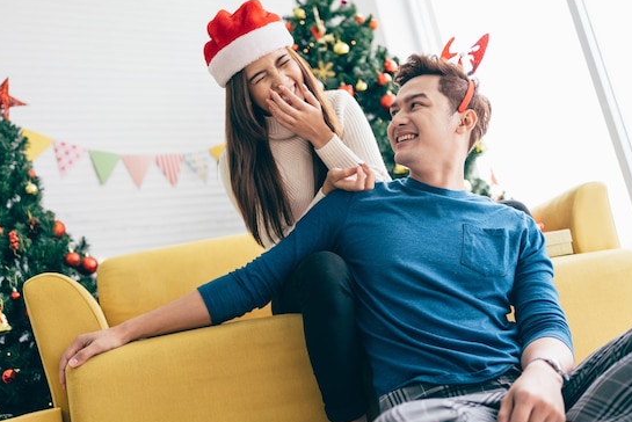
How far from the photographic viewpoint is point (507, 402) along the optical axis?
1.07 metres

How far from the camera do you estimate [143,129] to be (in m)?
3.66

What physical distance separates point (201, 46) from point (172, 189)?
882mm

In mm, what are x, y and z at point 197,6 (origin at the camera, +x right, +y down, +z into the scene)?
(-684, -1184, 3949)

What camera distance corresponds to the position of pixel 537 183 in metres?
3.62

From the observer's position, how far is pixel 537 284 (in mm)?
1407

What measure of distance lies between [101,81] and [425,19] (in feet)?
6.69

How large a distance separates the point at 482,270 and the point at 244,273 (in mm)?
496

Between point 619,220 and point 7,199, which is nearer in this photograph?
point 7,199

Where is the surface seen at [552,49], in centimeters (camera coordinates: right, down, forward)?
(117, -80, 342)

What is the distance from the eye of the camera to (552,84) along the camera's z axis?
11.3 feet

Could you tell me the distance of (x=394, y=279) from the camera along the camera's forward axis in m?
1.36

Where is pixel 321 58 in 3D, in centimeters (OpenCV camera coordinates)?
(3, -74, 331)

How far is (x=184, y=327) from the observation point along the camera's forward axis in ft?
4.89

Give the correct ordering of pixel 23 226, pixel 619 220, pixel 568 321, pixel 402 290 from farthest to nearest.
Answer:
pixel 619 220, pixel 23 226, pixel 568 321, pixel 402 290

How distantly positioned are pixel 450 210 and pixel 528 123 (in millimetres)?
2375

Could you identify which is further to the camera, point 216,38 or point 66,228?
point 66,228

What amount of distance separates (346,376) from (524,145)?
2617 mm

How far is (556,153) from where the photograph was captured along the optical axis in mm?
3485

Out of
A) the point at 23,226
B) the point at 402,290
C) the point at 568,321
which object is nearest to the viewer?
the point at 402,290

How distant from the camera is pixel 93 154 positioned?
3.50m

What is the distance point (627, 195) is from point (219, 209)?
6.73 feet

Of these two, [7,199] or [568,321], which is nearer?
[568,321]
